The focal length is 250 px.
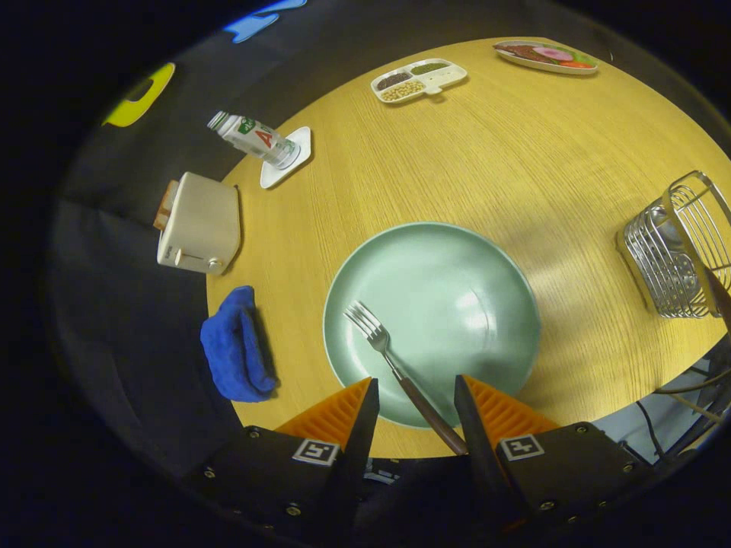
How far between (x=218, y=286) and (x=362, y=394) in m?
0.454

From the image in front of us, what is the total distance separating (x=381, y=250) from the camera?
0.782ft

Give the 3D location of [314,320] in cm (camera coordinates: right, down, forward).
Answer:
(-6.3, 6.2, 28.8)

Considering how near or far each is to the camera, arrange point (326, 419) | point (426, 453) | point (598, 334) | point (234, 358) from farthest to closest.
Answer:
point (234, 358)
point (426, 453)
point (598, 334)
point (326, 419)

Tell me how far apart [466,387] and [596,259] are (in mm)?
173

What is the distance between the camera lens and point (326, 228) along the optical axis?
1.029ft

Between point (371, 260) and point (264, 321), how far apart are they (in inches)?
8.09

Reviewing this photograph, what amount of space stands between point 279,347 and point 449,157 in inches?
13.75

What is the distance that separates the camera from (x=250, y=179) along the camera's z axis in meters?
0.500

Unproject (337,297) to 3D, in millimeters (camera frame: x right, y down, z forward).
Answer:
(-28, 26, 249)

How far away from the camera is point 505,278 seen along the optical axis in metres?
0.174

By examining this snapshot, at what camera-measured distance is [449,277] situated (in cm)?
20.8

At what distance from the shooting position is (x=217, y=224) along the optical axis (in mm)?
392

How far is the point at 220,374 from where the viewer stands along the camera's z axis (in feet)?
0.969

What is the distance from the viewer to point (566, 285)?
6.28 inches

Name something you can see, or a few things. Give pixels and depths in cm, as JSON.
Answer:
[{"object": "white coaster", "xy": [304, 141], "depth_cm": 41.0}, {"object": "metal fork", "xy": [395, 365], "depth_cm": 21.5}]

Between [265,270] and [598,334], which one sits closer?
[598,334]
